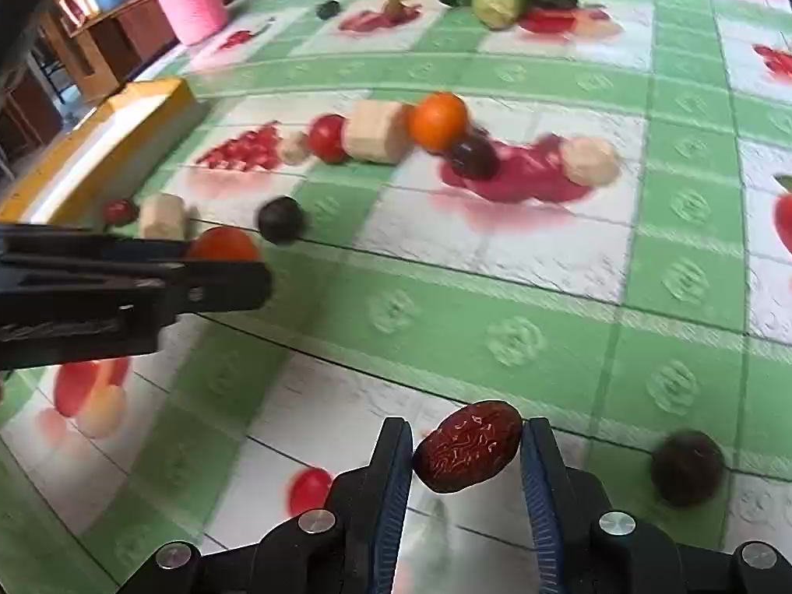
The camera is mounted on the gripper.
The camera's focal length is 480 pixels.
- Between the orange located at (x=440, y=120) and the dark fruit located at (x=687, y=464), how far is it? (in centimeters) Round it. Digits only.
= 20
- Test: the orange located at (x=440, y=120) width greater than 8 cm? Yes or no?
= No
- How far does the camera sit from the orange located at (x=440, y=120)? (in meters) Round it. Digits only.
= 0.24
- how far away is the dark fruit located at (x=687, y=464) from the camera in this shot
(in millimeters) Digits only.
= 138
